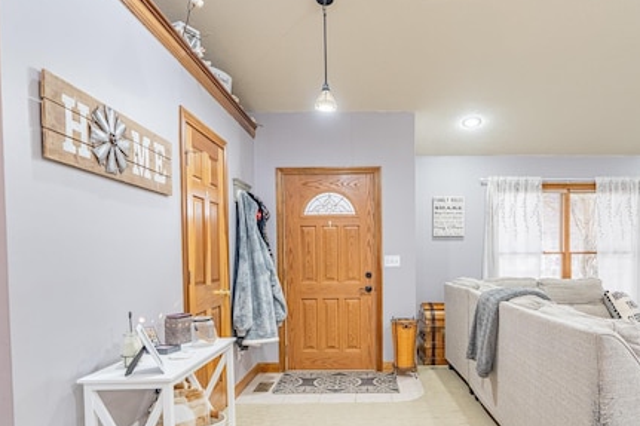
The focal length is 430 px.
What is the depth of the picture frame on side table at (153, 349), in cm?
157.2
